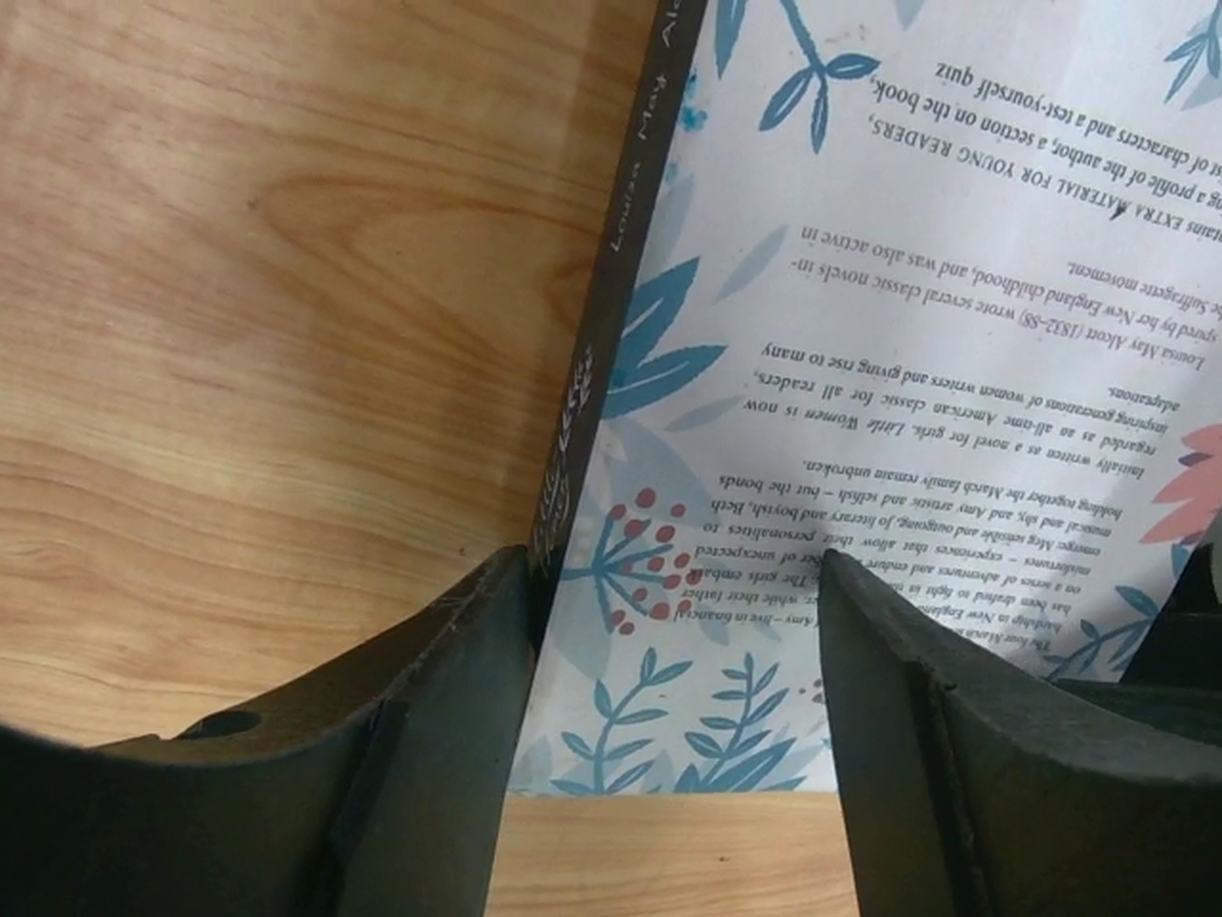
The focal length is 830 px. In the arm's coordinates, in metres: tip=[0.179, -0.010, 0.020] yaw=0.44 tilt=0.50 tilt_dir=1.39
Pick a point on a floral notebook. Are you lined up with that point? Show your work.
Floral notebook: pixel (997, 237)
Where the gripper would land: (675, 563)
Offset right in the image ~ 0.045 m
Offset up in the image ~ 0.058 m
Image right, in the arm's axes = (cos(yaw), sin(yaw)) = (cos(0.44), sin(0.44)) = (0.905, 0.426)
Image up, in the arm's axes = (-sin(yaw), cos(yaw)) = (-0.426, 0.905)
Move = offset right * image right + offset up * image up = 0.045 * (0.905, 0.426) + 0.058 * (-0.426, 0.905) = (0.016, 0.072) m
Target = tip + move = (0.179, -0.010) + (0.016, 0.072) = (0.195, 0.062) m
Distance to move = sqrt(0.016**2 + 0.072**2) = 0.074 m
Lined up (within 0.02 m)? 0.074 >= 0.02, so no
